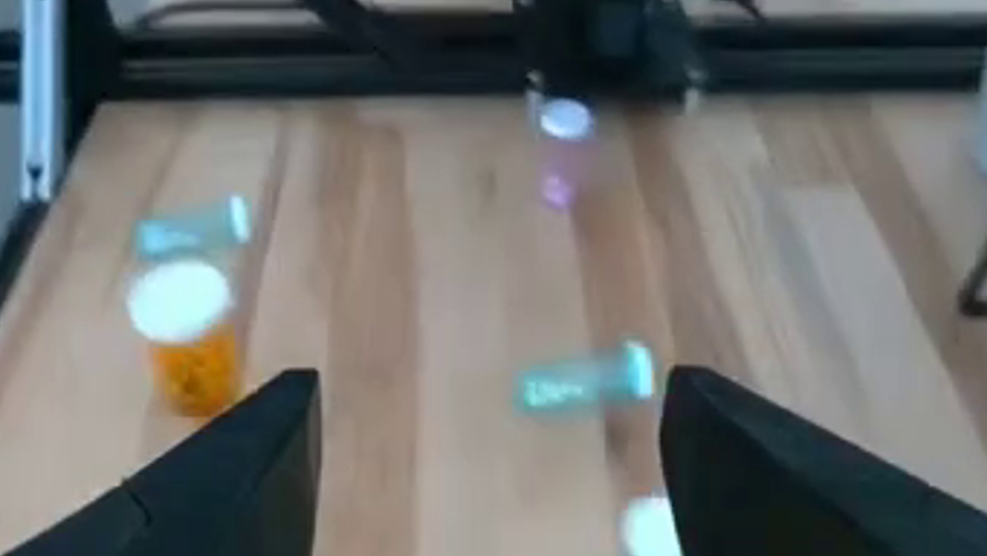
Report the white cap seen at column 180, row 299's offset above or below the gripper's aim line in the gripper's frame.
117 millimetres down
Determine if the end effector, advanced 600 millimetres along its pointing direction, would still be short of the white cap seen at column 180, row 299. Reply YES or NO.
NO
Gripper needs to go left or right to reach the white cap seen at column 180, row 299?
left
